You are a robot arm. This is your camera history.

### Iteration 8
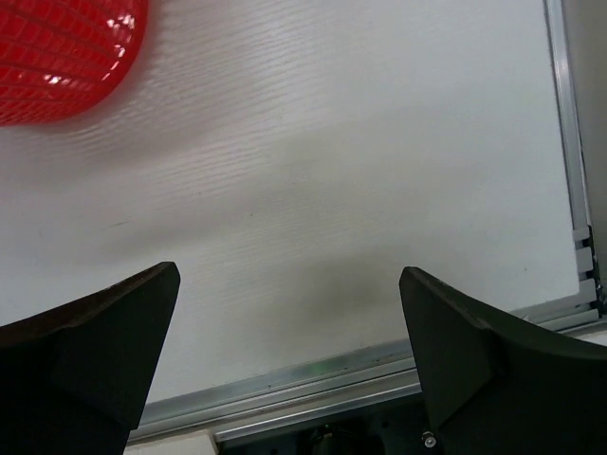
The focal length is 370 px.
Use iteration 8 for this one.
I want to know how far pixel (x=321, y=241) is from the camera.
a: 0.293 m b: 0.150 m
a

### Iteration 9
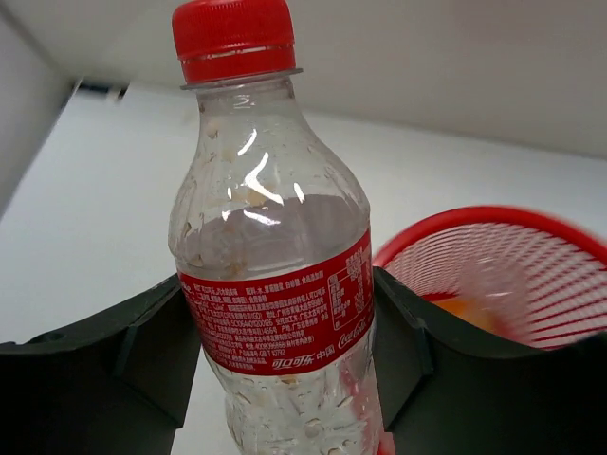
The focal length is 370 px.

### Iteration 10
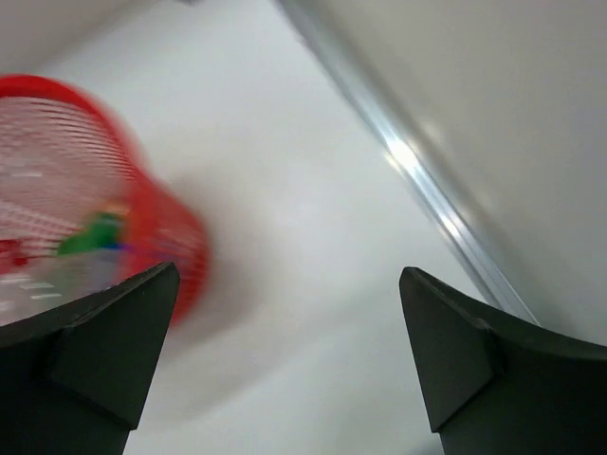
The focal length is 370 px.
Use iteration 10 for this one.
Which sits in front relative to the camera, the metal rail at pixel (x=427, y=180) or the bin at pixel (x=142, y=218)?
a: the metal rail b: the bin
b
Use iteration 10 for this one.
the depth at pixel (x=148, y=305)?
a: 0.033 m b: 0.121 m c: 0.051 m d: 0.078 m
b
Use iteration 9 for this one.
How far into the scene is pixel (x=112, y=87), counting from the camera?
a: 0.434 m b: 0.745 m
b
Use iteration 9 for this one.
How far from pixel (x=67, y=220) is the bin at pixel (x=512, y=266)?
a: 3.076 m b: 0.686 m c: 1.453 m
b
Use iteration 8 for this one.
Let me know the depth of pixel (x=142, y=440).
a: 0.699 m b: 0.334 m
b
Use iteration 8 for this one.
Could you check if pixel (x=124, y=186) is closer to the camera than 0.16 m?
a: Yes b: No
b
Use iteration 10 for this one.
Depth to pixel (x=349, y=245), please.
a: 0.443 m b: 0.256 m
a
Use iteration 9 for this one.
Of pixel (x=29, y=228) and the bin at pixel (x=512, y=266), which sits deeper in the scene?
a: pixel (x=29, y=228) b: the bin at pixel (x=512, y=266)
a
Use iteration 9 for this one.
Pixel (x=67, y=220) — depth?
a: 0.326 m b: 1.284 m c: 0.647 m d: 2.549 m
c
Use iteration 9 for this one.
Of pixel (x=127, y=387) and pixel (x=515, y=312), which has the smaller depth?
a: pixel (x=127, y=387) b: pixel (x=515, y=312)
a
